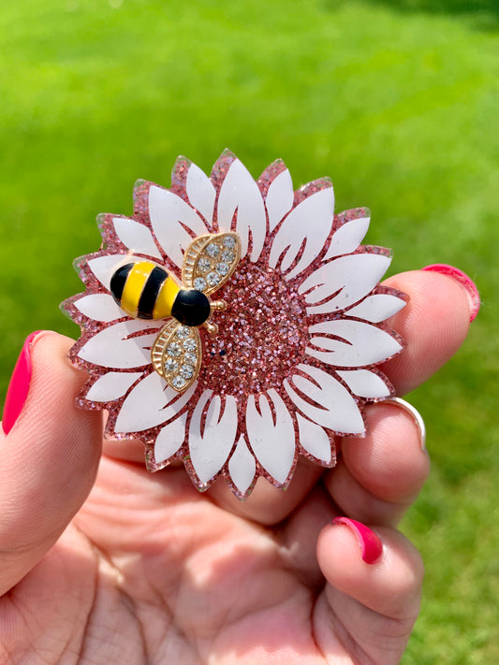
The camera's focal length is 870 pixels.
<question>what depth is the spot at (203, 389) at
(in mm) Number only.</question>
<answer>125</answer>
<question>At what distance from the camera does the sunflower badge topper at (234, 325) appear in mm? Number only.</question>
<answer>125</answer>
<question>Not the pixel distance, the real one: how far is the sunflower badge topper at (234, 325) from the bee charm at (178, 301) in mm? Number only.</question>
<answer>10</answer>
